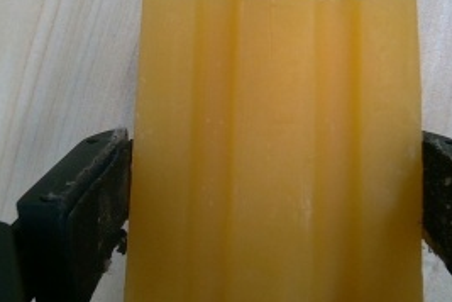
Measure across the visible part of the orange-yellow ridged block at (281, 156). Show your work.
Actual size ≈ 5.9 cm
Opposite edges: (134, 156), (420, 156)
Size in pixels = 420 - 134 = 286 px
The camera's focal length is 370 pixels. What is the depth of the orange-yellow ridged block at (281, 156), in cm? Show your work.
Distance = focal length × actual size / size in pixels = 370 × 5.9 / 286 = 7.6 cm
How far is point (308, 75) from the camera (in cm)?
7.6
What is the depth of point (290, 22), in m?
0.084
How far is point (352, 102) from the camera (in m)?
0.078
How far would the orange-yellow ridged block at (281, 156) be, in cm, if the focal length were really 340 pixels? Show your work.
Distance = focal length × actual size / size in pixels = 340 × 5.9 / 286 = 7.0 cm
